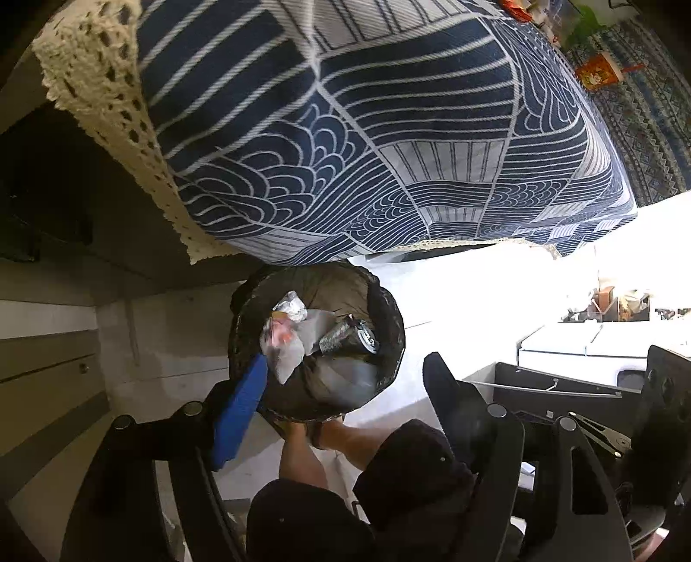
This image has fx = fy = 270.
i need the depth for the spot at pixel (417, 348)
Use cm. 104.2 cm.
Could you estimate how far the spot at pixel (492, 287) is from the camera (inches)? 48.7 in.
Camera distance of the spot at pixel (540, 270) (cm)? 146.6 cm.
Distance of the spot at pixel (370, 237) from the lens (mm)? 286 mm.
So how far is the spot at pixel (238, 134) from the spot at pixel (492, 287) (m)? 1.410 m.
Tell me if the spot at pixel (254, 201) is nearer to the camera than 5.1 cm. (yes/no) No.
